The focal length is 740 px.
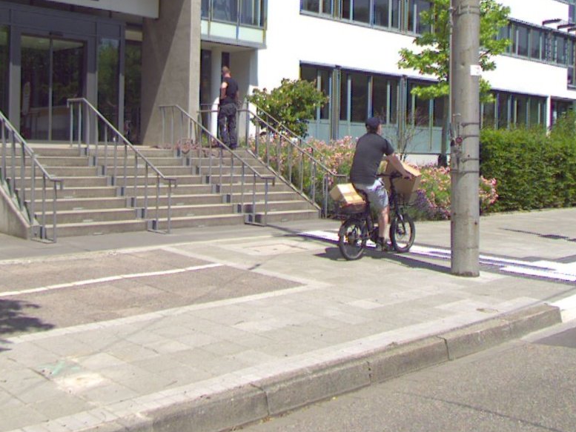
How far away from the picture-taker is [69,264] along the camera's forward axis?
8.28 m

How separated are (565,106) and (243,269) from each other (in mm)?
34542

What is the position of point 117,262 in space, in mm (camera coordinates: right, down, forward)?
(-2009, 531, 8515)

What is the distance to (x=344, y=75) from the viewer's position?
3040 cm

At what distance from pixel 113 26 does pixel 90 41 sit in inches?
27.8

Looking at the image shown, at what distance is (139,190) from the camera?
1246cm

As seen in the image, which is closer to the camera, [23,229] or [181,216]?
[23,229]

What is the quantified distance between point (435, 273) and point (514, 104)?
3020 cm

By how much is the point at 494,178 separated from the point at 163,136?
25.3ft

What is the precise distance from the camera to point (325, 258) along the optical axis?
939 centimetres

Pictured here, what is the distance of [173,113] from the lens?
57.4 feet

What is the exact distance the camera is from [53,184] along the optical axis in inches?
451

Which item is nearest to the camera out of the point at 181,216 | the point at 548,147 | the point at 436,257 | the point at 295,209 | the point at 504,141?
the point at 436,257

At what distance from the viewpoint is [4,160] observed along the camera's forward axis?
10.8 meters

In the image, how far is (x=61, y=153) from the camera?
12.5 meters

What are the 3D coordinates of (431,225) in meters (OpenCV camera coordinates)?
(2.46, 0.14, 13.33)

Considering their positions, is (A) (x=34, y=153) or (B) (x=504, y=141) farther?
(B) (x=504, y=141)

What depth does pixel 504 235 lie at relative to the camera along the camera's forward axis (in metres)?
12.5

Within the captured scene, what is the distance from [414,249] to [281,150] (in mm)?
6070

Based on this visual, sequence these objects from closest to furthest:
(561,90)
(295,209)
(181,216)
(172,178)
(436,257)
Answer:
(436,257)
(172,178)
(181,216)
(295,209)
(561,90)

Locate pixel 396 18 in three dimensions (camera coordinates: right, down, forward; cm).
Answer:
(403, -710, 2759)

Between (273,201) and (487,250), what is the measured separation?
461 cm

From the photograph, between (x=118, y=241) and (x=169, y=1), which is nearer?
(x=118, y=241)
